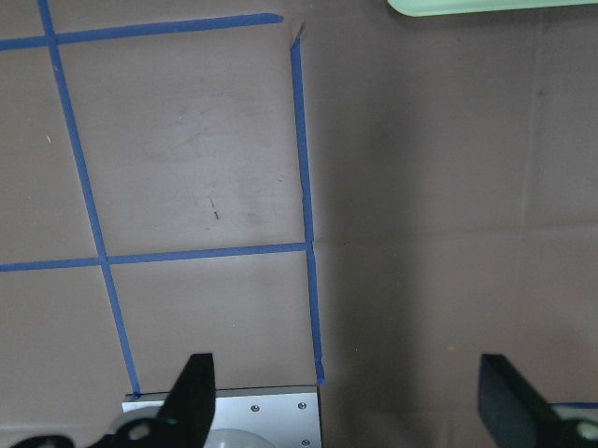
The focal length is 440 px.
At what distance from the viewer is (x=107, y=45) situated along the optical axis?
1.418 feet

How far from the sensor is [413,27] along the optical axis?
1.393ft

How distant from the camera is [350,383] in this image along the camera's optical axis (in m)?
0.563

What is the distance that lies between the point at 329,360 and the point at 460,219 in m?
0.237

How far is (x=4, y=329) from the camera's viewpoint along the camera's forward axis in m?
0.547

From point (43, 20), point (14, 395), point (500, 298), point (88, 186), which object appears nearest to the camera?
point (43, 20)

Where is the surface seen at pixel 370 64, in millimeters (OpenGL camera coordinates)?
(64, 158, -436)

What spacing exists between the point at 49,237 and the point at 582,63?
0.603 meters

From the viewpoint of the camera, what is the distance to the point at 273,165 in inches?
18.56

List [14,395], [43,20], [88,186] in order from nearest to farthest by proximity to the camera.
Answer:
1. [43,20]
2. [88,186]
3. [14,395]

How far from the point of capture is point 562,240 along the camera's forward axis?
0.496 m

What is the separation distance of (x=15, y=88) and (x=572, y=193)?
1.971 ft

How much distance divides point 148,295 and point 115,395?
16.2 centimetres

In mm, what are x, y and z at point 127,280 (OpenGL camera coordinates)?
(-214, -69, -520)

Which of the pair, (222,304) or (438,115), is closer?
(438,115)

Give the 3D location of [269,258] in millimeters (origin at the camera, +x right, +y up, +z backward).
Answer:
(-43, -41, -508)

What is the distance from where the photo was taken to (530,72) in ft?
1.432

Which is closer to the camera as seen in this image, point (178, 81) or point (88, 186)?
point (178, 81)

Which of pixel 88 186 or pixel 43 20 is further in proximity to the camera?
pixel 88 186

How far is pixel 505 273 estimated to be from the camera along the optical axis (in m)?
0.510

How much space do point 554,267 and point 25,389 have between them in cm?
68.7

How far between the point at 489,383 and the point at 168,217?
0.420m

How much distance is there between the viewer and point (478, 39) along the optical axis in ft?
1.401
